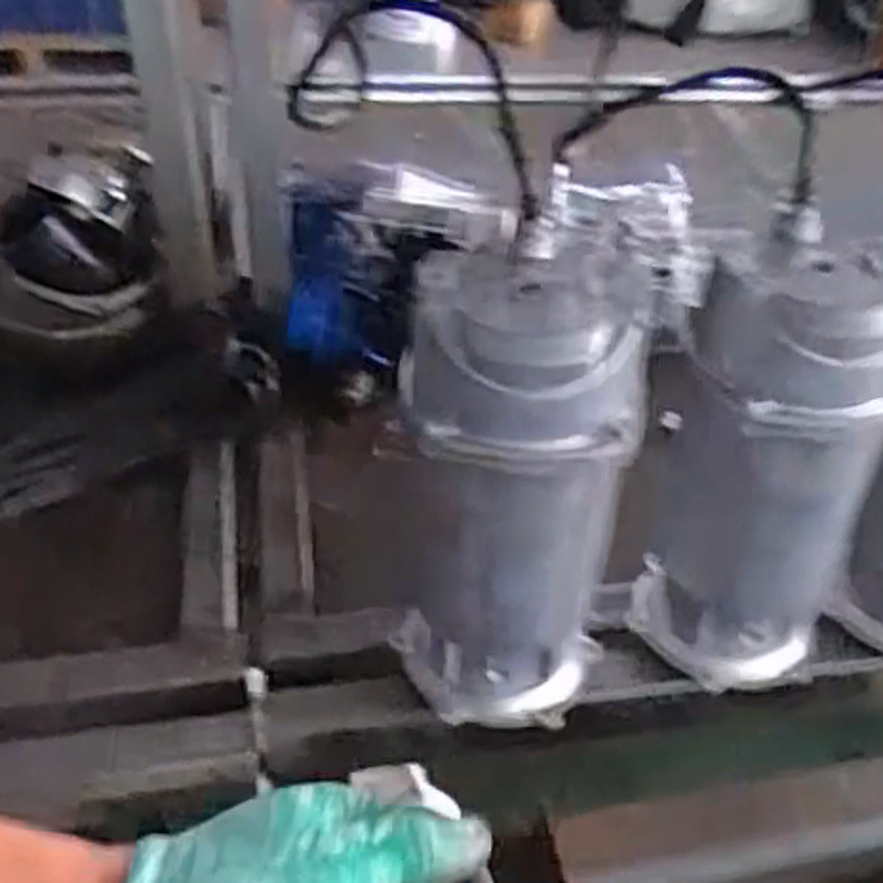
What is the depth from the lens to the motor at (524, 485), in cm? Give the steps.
Edge pixels: (511, 242), (489, 726)
True span across the line of sight ≈ 29.2 cm
Span in pixels = √((511 - 489)² + (726 - 242)²) = 484 px
Focal length ≈ 1070 px
Distance from the camera = focal length × true span / span in pixels = 1070 × 29.2 / 484 = 64.6 cm
